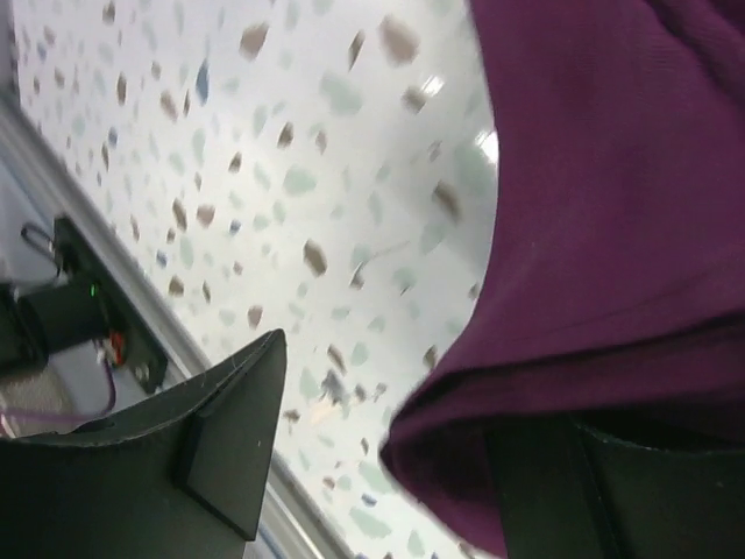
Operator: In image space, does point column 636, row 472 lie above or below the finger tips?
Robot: Below.
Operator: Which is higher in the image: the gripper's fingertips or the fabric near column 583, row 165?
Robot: The fabric near column 583, row 165.
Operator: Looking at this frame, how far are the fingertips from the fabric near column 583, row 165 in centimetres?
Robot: 8.4 centimeters.
